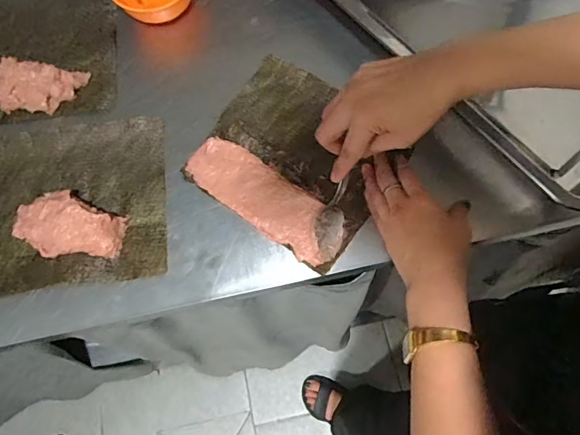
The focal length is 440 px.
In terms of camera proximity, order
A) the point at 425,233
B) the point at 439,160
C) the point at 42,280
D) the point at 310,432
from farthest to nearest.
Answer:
the point at 310,432 > the point at 439,160 > the point at 42,280 > the point at 425,233

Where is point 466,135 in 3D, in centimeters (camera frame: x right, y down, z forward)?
(19.2, -8.9, 48.3)

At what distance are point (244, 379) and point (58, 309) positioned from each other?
86.0 cm

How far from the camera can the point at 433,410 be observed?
290mm

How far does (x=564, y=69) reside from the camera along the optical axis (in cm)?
31.7

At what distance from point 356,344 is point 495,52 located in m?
0.999

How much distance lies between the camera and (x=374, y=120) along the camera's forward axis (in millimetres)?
348

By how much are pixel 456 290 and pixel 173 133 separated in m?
0.347

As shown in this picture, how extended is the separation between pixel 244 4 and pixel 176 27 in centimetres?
9.3

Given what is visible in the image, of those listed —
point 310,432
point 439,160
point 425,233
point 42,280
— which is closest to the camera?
point 425,233

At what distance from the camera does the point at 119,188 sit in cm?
49.2

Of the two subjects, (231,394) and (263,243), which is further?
(231,394)

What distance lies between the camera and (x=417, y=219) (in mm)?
396

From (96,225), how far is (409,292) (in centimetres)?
31.3

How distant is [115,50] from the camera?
552 millimetres

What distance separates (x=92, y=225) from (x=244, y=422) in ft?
2.987

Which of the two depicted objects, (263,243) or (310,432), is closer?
(263,243)

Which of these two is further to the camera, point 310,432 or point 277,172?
point 310,432

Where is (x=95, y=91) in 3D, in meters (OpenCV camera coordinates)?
(-0.232, -0.150, 0.530)

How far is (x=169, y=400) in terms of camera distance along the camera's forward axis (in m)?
1.201

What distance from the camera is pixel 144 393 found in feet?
3.926

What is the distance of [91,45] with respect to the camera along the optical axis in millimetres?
556

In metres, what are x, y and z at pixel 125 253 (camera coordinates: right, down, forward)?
(-0.171, 0.038, 0.463)
